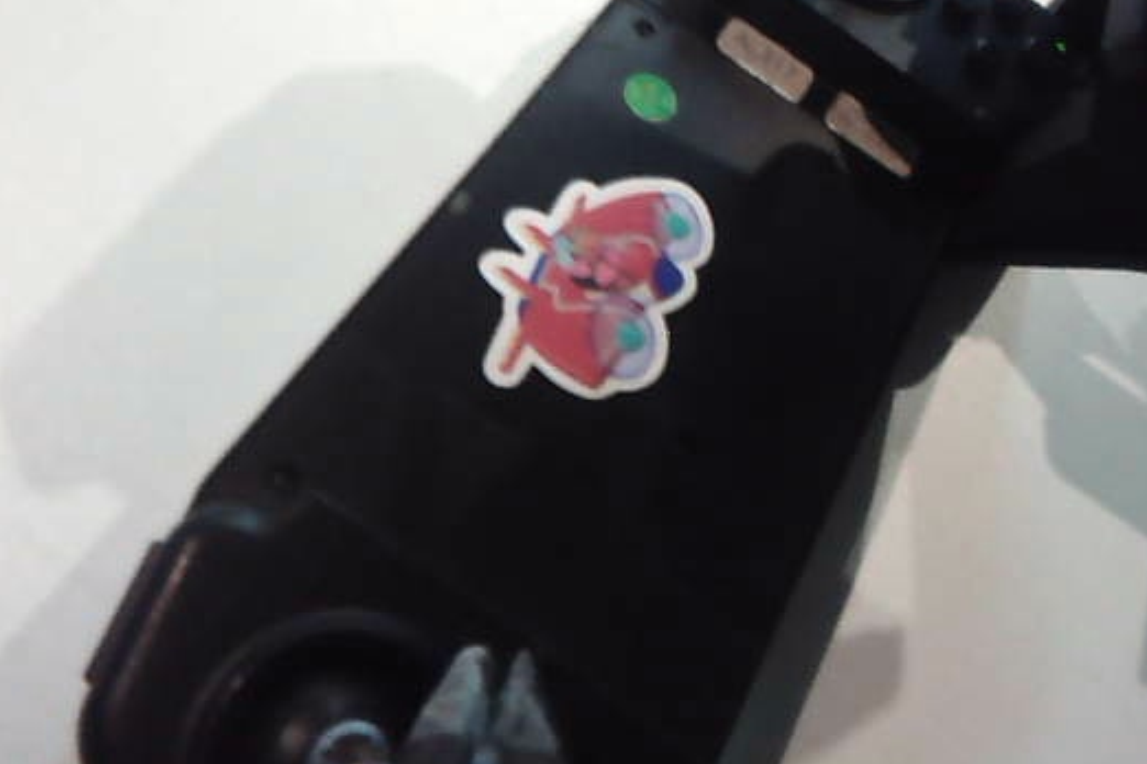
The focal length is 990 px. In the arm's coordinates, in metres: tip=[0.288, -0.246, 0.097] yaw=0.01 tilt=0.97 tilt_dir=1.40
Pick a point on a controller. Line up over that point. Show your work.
Controller: pixel (565, 448)
Where the gripper would land: (411, 728)
Error right in the picture ≈ 0.017 m
Error up in the picture ≈ 0.040 m
Picture right, in the arm's axes = (cos(yaw), sin(yaw)) = (cos(0.01), sin(0.01)) = (1.000, 0.010)
Picture up, in the arm's axes = (-sin(yaw), cos(yaw)) = (-0.010, 1.000)
Move = error right × picture right + error up × picture up = 0.017 × (1.000, 0.010) + 0.040 × (-0.010, 1.000) = (0.017, 0.040) m
Target = tip + move = (0.288, -0.246) + (0.017, 0.040) = (0.305, -0.206) m
Distance to move = √(0.017² + 0.040²) = 0.043 m
Lined up before the move (within 0.02 m)? 0.043 ≥ 0.02, so no
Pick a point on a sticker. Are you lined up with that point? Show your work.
Sticker: pixel (605, 264)
Where the gripper would land: (411, 728)
Error right in the picture ≈ 0.023 m
Error up in the picture ≈ 0.073 m
Picture right, in the arm's axes = (cos(yaw), sin(yaw)) = (cos(0.01), sin(0.01)) = (1.000, 0.010)
Picture up, in the arm's axes = (-sin(yaw), cos(yaw)) = (-0.010, 1.000)
Move = error right × picture right + error up × picture up = 0.023 × (1.000, 0.010) + 0.073 × (-0.010, 1.000) = (0.022, 0.073) m
Target = tip + move = (0.288, -0.246) + (0.022, 0.073) = (0.310, -0.173) m
Distance to move = √(0.022² + 0.073²) = 0.076 m
Lined up (within 0.02 m)? 0.076 ≥ 0.02, so no
